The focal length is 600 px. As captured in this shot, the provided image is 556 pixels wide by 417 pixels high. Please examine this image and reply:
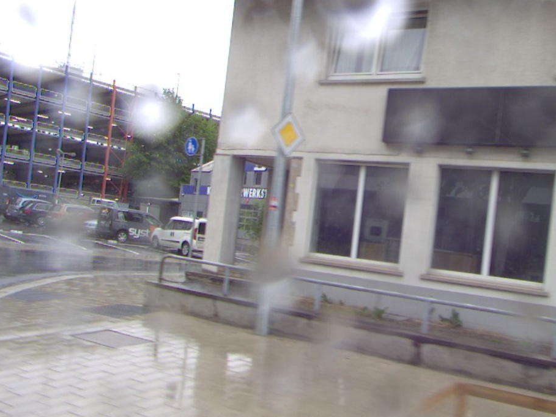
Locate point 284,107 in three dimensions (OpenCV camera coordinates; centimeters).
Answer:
(17, -209, 1323)

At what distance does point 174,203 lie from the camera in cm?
6729

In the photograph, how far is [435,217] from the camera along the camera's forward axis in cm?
1110

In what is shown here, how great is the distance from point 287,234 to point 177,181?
58.0 metres

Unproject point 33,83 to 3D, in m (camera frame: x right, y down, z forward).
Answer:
(-26.05, -12.88, 70.22)

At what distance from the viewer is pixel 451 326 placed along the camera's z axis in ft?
34.5

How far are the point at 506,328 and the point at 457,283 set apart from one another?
45.6 inches

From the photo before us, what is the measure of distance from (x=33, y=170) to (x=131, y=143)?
10.8m

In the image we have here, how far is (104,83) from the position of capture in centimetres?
6911

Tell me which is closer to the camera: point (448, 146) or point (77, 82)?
point (448, 146)

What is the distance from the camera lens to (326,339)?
24.5 feet

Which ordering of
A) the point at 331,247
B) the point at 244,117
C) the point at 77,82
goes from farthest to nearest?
1. the point at 77,82
2. the point at 331,247
3. the point at 244,117

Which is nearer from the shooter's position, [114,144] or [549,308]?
[549,308]

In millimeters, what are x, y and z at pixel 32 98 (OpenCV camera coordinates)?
(-23968, -10328, 63961)

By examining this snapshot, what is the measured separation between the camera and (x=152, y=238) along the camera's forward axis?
32.5 meters

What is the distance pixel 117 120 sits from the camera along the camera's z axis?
6990 cm

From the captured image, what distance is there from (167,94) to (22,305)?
2523 inches

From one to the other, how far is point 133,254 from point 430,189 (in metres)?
19.3

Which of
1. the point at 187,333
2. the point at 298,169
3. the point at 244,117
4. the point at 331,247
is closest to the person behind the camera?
the point at 187,333

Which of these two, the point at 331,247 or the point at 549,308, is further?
the point at 331,247

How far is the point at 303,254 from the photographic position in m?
12.6

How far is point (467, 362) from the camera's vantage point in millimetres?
6439

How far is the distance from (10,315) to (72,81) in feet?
206
